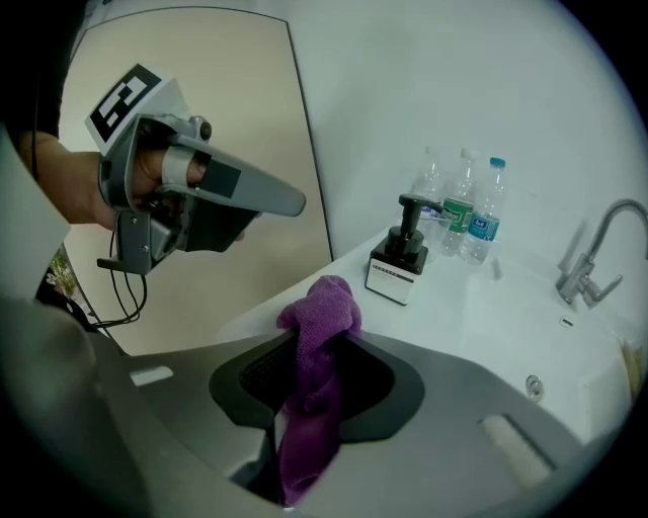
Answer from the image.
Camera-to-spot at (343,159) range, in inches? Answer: about 19.2 in
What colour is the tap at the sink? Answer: Silver
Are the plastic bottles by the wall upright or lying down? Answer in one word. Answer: Upright
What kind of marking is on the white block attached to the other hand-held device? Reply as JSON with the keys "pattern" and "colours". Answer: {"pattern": "blocky square marker", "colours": ["black", "white"]}
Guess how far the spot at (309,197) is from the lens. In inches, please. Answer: about 23.0 in
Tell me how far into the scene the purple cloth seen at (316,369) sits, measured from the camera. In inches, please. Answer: about 3.7 in
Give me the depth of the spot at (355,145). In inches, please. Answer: about 17.0 in
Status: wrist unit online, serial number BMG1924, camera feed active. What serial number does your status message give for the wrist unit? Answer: The wrist unit's serial number is BMG1924.
